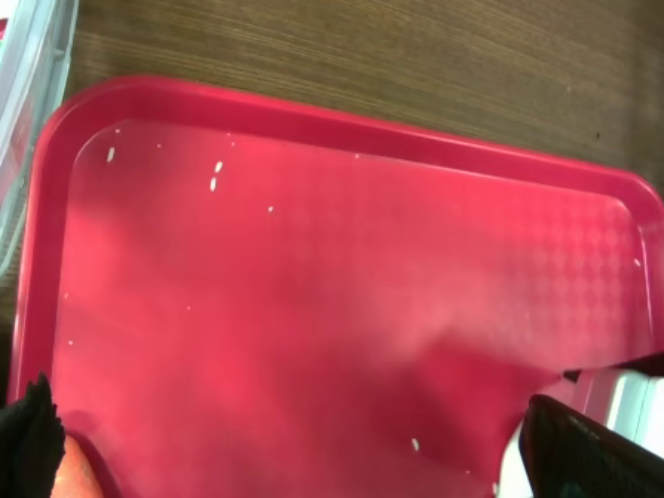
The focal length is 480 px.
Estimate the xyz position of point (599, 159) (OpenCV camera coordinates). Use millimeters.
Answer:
(194, -65, 366)

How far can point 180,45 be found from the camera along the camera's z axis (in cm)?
23.9

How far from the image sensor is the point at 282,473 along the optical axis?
227 mm

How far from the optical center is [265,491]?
0.222 m

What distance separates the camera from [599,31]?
0.388m

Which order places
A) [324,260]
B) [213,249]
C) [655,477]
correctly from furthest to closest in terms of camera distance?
[324,260]
[213,249]
[655,477]

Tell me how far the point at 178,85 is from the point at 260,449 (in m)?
0.175

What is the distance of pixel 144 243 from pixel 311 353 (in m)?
0.097

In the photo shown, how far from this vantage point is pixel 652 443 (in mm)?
177

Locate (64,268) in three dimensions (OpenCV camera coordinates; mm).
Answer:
(-115, 8, 198)

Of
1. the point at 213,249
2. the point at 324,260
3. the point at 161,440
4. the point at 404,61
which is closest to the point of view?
the point at 161,440

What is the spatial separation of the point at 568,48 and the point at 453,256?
199mm

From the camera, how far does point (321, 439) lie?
0.783 ft

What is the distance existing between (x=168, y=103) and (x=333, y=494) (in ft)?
0.672

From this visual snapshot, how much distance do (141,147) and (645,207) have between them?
13.63 inches

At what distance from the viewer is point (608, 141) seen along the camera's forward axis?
0.373 meters

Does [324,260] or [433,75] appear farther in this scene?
[433,75]

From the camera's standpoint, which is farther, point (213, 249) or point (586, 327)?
point (586, 327)

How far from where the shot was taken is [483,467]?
0.279 meters

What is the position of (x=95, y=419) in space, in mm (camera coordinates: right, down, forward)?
(-100, 73, 195)

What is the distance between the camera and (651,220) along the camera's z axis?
14.38 inches

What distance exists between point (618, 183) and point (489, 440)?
0.204 m

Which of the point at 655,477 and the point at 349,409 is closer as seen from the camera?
the point at 655,477
